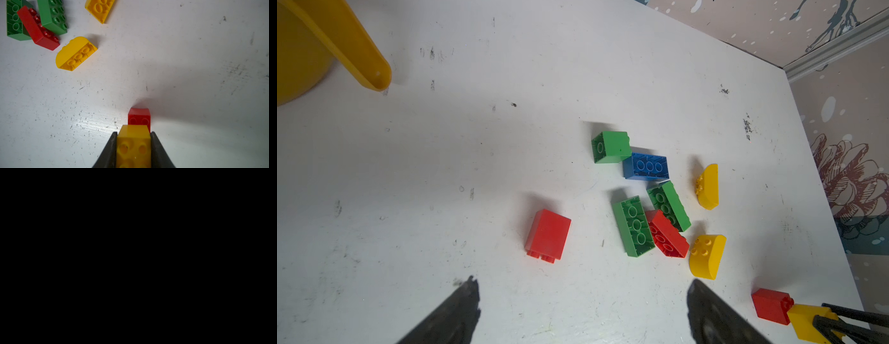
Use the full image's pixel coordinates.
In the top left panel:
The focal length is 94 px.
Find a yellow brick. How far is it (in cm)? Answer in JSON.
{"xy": [133, 145], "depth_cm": 7.7}
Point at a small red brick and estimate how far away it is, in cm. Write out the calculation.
Pixel: (139, 116)
Opposite edges: (128, 119), (150, 120)
Span in the image = √((150 − 128)² + (120 − 119)²) = 22 px
Physical span ≈ 3.1 cm
Depth = focal length × physical span / span in the image = 94 × 3.1 / 22 = 13.2 cm
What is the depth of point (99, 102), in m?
0.17
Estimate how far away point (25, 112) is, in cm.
18.5
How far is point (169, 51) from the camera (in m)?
0.17
